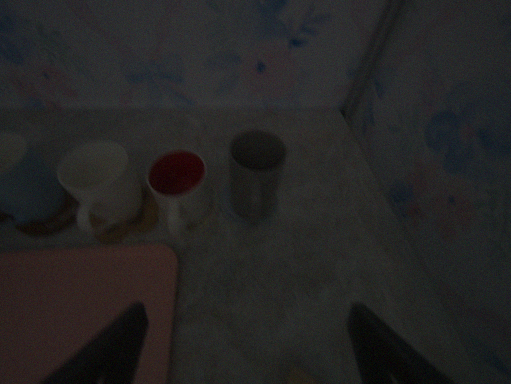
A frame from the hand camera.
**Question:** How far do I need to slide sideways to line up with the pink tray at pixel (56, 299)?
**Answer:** 25.8 cm to the left

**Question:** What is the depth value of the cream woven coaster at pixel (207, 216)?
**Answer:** 37.2 cm

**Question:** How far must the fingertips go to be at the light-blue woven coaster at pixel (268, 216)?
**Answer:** 28.9 cm

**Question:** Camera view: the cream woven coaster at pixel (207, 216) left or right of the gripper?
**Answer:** Left

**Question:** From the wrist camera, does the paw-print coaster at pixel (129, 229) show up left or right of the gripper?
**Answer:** Left

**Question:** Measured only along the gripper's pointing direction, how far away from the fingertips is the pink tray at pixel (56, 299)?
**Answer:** 13.1 cm

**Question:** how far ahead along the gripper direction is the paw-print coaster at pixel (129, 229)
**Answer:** 22.5 cm

